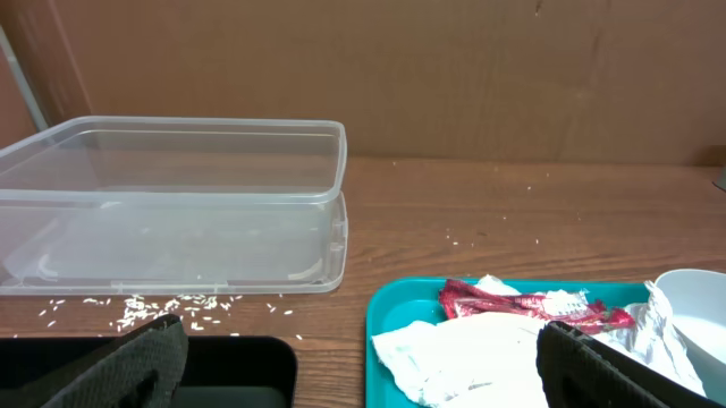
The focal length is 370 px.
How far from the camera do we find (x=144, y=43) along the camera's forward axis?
1.662 ft

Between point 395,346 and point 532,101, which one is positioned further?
point 532,101

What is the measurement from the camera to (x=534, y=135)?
0.593m

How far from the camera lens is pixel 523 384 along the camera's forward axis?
0.238 meters

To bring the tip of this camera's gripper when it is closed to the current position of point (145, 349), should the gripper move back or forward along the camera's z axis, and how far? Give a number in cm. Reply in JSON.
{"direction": "back", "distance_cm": 1.8}

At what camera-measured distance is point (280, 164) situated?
0.441m

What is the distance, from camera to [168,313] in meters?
0.312

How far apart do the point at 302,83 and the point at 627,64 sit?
481mm

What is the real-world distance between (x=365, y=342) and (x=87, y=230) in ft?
0.788

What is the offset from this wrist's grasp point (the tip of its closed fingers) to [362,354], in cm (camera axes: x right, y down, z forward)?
(-0.1, 8.2, 19.0)

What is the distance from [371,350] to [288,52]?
42.2 cm

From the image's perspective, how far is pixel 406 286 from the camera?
324mm

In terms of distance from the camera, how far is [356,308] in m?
0.326

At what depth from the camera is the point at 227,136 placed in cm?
42.0

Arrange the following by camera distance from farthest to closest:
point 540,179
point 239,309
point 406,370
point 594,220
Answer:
point 540,179 > point 594,220 > point 239,309 > point 406,370

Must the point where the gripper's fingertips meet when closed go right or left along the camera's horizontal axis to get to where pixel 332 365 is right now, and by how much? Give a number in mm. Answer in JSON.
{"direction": "left", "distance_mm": 23}

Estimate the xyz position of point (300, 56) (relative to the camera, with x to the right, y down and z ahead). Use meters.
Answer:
(-0.092, -0.212, 0.521)

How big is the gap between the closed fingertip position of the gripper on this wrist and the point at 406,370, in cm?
18.2

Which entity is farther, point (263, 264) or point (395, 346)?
point (263, 264)

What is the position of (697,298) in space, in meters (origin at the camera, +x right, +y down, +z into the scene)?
(0.287, 0.081, 0.315)

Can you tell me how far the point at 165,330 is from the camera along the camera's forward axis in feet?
0.279

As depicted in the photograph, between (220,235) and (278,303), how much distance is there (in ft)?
0.261

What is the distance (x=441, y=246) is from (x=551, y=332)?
321mm

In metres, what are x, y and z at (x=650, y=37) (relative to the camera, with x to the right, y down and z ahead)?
(0.408, -0.239, 0.521)

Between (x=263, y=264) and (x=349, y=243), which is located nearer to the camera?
(x=263, y=264)

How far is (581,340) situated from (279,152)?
390mm

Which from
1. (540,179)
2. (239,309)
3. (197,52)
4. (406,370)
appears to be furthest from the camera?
(540,179)
